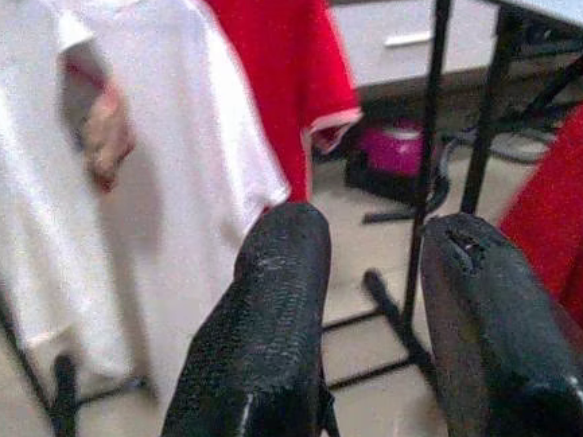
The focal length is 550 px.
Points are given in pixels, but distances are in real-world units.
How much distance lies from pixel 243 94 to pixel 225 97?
1.8 centimetres

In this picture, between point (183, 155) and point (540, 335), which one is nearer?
point (540, 335)

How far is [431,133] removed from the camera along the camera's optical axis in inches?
32.66

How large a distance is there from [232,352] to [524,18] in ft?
2.434

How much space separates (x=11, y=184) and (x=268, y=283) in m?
0.612

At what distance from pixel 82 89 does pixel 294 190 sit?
24.8 centimetres

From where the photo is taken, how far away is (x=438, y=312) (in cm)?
8.5

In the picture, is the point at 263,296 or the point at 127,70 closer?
the point at 263,296

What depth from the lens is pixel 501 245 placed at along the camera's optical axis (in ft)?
0.258

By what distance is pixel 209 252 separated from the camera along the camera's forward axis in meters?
0.662

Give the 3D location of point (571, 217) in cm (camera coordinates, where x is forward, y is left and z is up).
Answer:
(37.0, -19.7, 0.1)

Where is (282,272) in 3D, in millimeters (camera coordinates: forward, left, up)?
(73, 1, -7)

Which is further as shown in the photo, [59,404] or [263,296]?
[59,404]

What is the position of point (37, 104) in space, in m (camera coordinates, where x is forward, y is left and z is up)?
(0.562, 0.255, 0.116)

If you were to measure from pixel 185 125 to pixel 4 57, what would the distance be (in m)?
0.179

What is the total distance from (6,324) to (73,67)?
1.356 ft

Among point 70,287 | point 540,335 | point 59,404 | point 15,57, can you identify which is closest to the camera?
point 540,335

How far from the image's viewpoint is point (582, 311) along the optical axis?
15.39 inches

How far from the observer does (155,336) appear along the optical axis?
0.800m

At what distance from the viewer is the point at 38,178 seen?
609 mm

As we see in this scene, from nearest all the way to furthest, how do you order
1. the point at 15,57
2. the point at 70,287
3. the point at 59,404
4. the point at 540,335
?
the point at 540,335 → the point at 15,57 → the point at 70,287 → the point at 59,404

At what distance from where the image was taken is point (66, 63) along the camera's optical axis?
51.6 cm

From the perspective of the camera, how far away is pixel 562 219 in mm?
376
